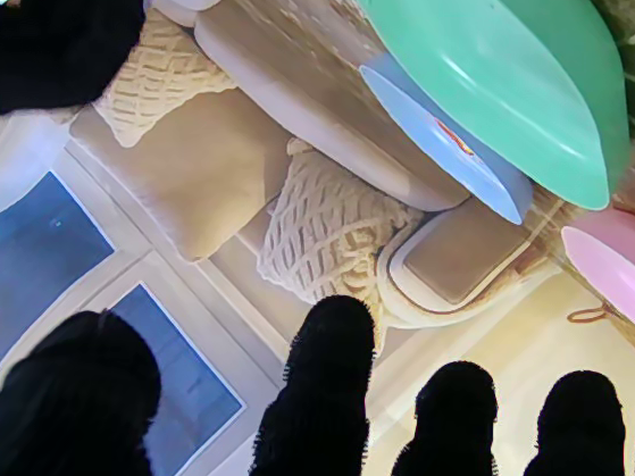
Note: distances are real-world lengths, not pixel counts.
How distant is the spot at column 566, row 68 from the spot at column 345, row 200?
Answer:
approx. 22.3 inches
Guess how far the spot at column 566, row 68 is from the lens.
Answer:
approx. 6.4 inches
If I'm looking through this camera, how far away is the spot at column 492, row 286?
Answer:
approx. 25.0 inches
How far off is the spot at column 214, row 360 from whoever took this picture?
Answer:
approx. 27.0 inches
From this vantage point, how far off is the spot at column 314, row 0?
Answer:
approx. 17.1 inches
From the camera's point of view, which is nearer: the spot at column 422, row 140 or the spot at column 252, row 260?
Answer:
the spot at column 422, row 140
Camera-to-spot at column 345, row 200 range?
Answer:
approx. 28.6 inches
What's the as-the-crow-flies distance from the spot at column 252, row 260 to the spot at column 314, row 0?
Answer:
approx. 14.0 inches
